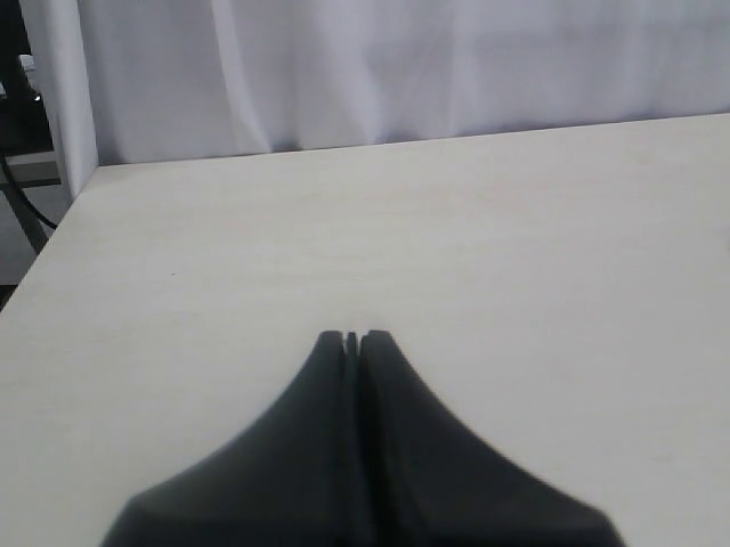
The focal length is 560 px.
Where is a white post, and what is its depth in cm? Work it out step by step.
Position in the image: (51, 90)
Endpoints: (45, 101), (89, 92)
Size in pixels = sqrt((89 - 45)^2 + (101 - 92)^2) = 45 px
Real size ≈ 5.2 cm
Depth = focal length * real size / size in pixels = 560 * 5.2 / 45 = 64.7 cm
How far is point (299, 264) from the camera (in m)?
0.483
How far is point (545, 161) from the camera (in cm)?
62.1
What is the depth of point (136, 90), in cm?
62.4
